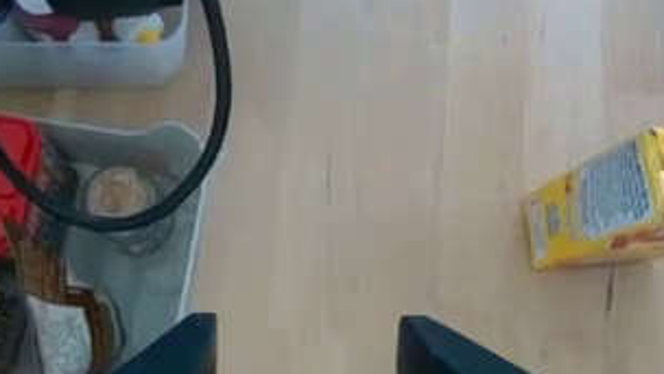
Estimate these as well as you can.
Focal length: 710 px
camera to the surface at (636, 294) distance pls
42.1 cm
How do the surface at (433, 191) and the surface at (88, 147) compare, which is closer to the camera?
The surface at (88, 147)
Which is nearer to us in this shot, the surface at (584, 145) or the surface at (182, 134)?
The surface at (182, 134)
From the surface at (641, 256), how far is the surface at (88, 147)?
29.9 cm
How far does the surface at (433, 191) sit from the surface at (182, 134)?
16.1 cm
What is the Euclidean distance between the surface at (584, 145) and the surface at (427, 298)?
13.4 cm
